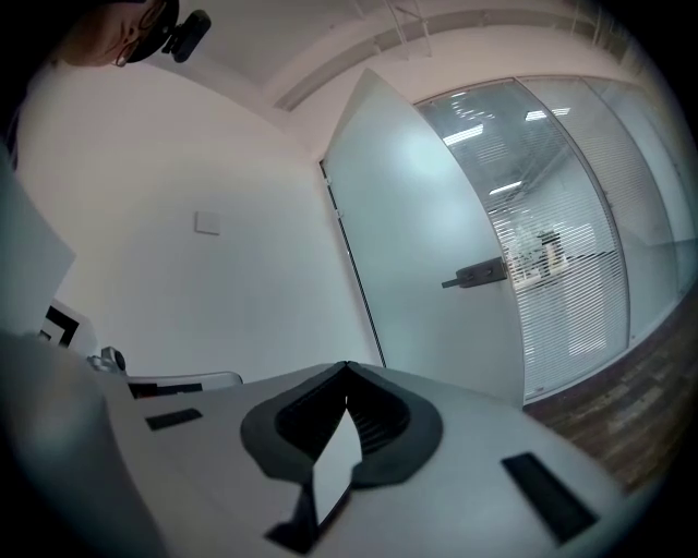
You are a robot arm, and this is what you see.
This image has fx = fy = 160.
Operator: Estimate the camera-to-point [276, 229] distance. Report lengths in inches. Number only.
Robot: 29.6
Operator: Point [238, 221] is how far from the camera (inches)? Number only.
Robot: 22.7
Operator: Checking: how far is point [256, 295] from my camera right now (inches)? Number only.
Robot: 22.6
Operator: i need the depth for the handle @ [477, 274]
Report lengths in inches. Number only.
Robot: 19.7
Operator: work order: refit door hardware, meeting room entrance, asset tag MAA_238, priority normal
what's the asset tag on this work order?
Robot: the asset tag is MAA_238.
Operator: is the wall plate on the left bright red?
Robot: no, it's white.
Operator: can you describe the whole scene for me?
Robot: a wide-angle camera looks out over a pale surface with dark gripper parts at the bottom, towards a white wall and a frosted glass door. to the right are glass panels with blinds and a dark wood-look floor. part of a person's face with glasses shows at the top left.
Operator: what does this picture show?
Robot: it's a fisheye view of an indoor space with a frosted glass door, glass panels with blinds, and a gripper in the foreground.
